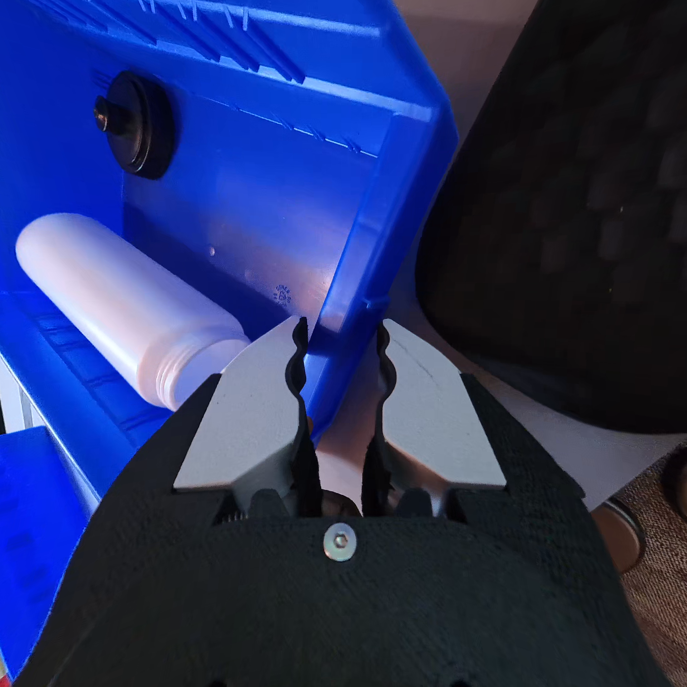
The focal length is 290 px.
Compute the depth of the black lid seen at (137, 126) in camera coordinates. I need it in cm. Roughly is fine. ~20 cm
Compute the depth of the blue bin seen at (409, 186) in camera coordinates. I need it in cm. Roughly is fine. ~9 cm
Compute the depth of point (343, 461) in camera coordinates. I need it in cm. Roughly is fine. ~19 cm
Compute the depth of the white bottle seen at (122, 308) in camera coordinates. I need it in cm. Roughly is fine. ~15 cm
